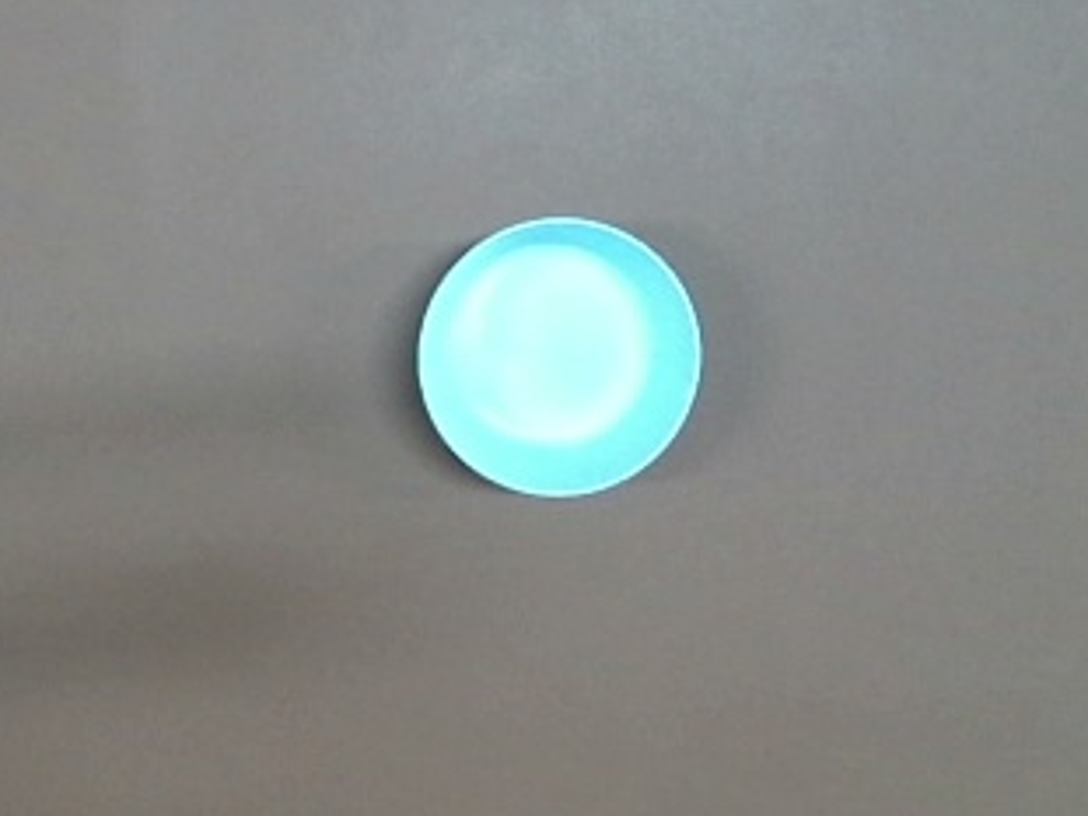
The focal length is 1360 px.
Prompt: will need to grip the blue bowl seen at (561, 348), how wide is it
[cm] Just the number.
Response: 12

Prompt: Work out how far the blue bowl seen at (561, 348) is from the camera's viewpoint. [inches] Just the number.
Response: 24

